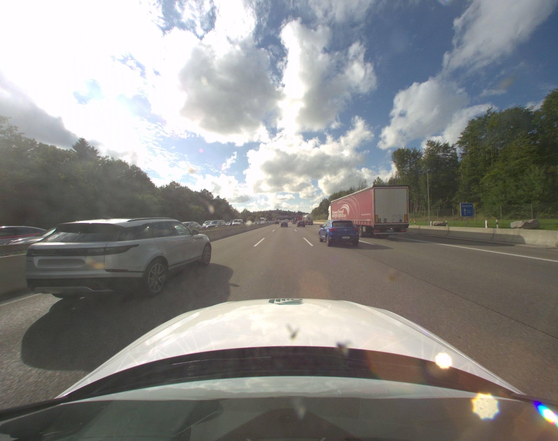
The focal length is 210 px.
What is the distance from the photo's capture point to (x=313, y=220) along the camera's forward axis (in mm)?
66774

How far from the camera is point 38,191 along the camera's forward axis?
96.0ft

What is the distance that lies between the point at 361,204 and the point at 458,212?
22803 millimetres

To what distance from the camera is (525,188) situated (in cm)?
3155

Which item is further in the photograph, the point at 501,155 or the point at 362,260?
the point at 501,155

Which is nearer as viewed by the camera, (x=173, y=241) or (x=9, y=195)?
(x=173, y=241)

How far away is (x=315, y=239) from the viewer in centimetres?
1640

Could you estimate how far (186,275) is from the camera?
18.6ft

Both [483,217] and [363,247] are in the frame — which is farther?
[483,217]

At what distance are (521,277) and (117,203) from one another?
5577 centimetres

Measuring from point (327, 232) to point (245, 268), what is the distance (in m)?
5.32

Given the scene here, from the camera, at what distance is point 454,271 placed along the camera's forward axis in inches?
232

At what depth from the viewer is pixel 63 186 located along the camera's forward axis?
33.0 metres

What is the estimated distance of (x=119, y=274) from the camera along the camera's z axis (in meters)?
3.42

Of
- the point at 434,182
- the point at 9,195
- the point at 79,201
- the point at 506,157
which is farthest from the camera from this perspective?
the point at 434,182

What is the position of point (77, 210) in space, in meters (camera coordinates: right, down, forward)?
(-34.28, -1.41, 34.84)

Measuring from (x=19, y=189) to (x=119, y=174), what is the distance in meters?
16.3

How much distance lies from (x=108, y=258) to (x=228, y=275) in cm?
301

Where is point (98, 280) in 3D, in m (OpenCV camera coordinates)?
(-2.76, 0.90, 3.12)

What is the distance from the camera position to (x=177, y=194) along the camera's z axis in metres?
66.6

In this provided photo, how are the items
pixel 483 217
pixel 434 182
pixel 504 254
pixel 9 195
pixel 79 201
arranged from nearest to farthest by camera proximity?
pixel 504 254 < pixel 9 195 < pixel 79 201 < pixel 483 217 < pixel 434 182

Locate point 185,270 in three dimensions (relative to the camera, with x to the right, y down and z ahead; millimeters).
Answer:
(-2637, 1359, 5664)

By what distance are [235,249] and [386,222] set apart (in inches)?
393
